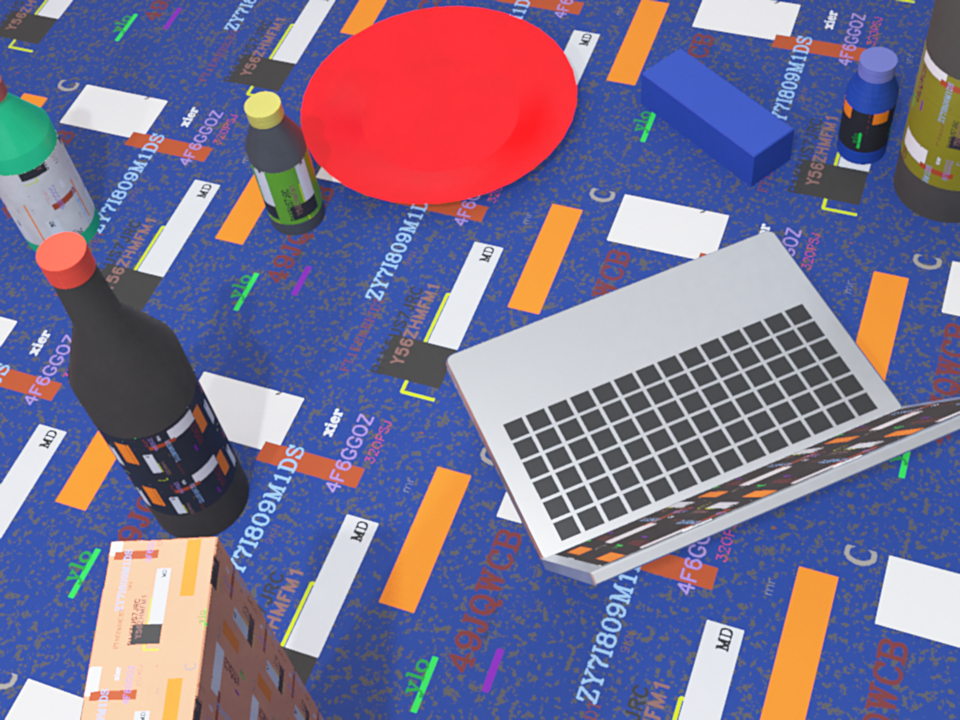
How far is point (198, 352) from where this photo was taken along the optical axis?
3.582 ft

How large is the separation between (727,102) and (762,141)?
0.182ft

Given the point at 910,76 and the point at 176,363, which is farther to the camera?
the point at 910,76

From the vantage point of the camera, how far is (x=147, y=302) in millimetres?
1129

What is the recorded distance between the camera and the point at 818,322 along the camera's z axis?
3.383ft

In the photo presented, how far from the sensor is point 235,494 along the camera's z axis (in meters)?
0.979

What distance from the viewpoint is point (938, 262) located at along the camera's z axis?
1.068 metres

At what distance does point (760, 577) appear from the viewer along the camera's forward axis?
3.035 ft

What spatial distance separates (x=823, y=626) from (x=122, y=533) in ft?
1.731

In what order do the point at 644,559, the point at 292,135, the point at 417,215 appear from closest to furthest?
the point at 644,559, the point at 292,135, the point at 417,215

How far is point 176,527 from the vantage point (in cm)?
97.4

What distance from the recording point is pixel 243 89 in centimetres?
127.2

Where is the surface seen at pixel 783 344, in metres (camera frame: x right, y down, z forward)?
(0.240, -0.012, 1.021)

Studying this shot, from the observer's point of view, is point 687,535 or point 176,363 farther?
point 176,363

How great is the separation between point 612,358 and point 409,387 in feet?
0.544

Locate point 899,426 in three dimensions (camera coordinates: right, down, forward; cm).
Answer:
(27.8, 4.4, 85.7)

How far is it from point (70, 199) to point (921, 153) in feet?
2.374

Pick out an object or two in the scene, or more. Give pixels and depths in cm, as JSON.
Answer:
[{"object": "bottle", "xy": [282, 167], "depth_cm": 108.6}, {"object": "plate", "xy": [438, 105], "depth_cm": 122.6}]
